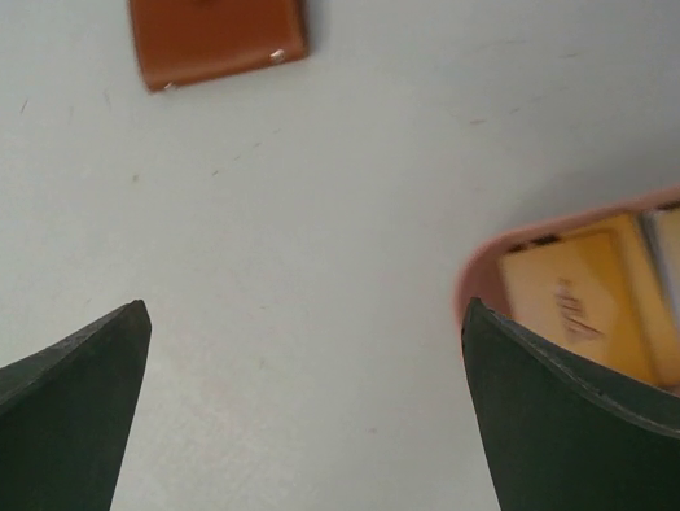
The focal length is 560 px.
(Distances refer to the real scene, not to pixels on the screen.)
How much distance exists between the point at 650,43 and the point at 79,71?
34.4 cm

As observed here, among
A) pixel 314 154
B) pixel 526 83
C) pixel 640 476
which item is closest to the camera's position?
pixel 640 476

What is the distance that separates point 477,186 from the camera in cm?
31.1

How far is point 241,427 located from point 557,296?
19.5 centimetres

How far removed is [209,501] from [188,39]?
28.1cm

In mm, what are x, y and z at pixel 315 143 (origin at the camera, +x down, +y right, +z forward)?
(-66, -15, 330)

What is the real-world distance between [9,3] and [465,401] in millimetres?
405

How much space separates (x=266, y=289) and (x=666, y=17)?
0.851 ft

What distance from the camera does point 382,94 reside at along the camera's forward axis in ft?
1.060

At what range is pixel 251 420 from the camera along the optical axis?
1.097 feet

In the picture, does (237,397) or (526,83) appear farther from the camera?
(237,397)

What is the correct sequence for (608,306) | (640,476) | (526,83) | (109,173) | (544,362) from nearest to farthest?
1. (640,476)
2. (544,362)
3. (608,306)
4. (526,83)
5. (109,173)

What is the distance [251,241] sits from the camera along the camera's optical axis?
1.106ft

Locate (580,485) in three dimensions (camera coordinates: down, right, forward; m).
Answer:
(0.035, 0.037, 0.087)

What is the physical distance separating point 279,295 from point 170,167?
0.108m

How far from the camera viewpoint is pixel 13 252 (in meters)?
0.373

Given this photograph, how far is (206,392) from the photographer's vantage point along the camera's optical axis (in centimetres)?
34.1

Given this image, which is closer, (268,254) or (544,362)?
(544,362)

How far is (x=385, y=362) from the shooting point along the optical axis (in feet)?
1.045

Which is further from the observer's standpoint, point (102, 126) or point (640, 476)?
point (102, 126)

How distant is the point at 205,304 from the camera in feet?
1.124

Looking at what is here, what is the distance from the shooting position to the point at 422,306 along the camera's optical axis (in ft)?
1.034

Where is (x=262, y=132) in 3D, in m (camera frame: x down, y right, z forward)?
(-0.074, -0.048, 0.338)
